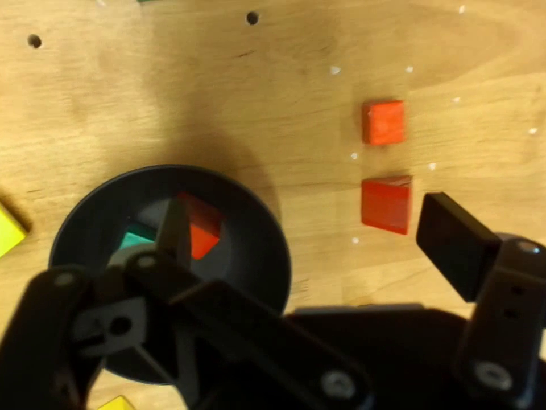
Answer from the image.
the surface at [64, 98] / the surface at [422, 97] distance ... 0.291 meters
farther object (the surface at [537, 79] | the surface at [111, 291]) ... the surface at [537, 79]
the surface at [422, 97] range from camera ... 0.355 meters
estimated 3D distance, the surface at [168, 29] to the surface at [450, 119] ... 0.243 meters
